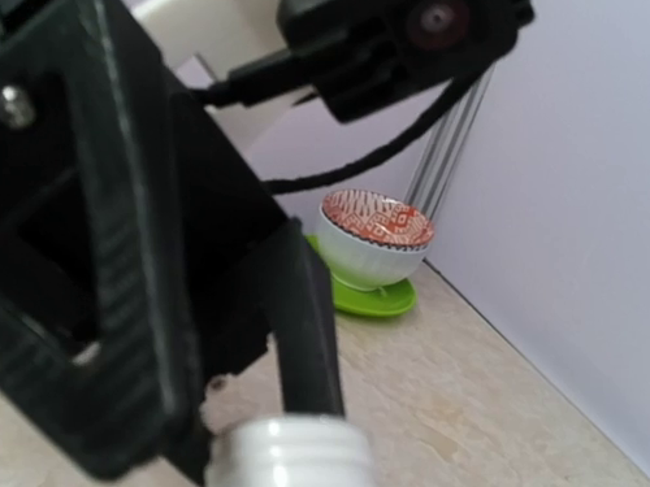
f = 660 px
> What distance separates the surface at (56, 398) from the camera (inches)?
approximately 3.1 in
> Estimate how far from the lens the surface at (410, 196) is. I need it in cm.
approximately 88.0 cm
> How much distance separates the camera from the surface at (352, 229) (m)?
approximately 0.717 m
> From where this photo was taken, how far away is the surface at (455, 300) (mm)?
approximately 747 mm
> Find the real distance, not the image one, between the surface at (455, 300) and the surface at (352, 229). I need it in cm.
approximately 14.6 cm
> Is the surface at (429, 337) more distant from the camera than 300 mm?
yes
